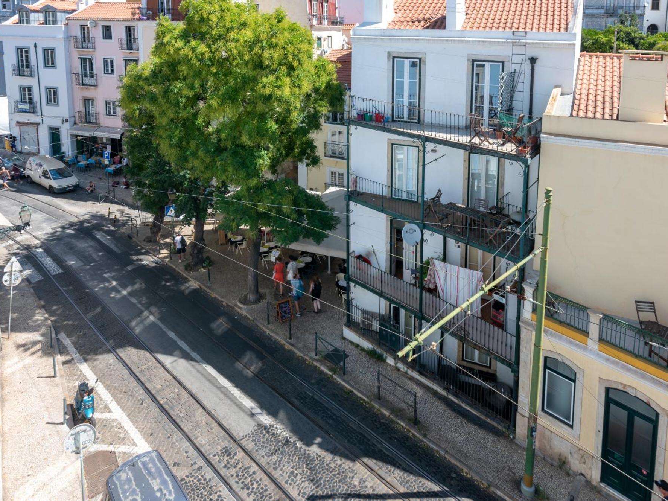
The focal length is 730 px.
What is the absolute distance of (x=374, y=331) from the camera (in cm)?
2566

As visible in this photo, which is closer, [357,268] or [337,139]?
[357,268]

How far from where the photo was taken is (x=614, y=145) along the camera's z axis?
697 inches

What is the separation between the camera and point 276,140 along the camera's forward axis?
25.3 m

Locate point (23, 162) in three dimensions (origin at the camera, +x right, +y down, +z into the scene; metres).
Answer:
(-20.37, -5.77, 48.08)

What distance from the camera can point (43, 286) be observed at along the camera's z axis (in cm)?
3047

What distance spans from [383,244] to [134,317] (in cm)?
998

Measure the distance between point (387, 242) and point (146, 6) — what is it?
30034 mm

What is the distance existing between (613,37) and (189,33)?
119ft

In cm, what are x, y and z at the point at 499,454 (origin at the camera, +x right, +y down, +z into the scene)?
(452, 555, 1990)

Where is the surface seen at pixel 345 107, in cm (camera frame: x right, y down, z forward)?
(47, -577, 2954)

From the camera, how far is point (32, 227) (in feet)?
123

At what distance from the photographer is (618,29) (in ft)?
183

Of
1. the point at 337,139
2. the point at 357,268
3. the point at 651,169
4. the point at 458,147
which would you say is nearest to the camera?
the point at 651,169

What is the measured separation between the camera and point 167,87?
86.3 ft

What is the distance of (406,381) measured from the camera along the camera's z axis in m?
23.5

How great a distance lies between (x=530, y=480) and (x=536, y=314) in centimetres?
419

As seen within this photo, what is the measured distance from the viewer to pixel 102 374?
23916 mm

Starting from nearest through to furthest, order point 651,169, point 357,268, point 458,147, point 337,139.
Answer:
point 651,169
point 458,147
point 357,268
point 337,139

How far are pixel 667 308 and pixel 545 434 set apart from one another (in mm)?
4637

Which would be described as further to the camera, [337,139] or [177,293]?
[337,139]

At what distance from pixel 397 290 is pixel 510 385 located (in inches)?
184
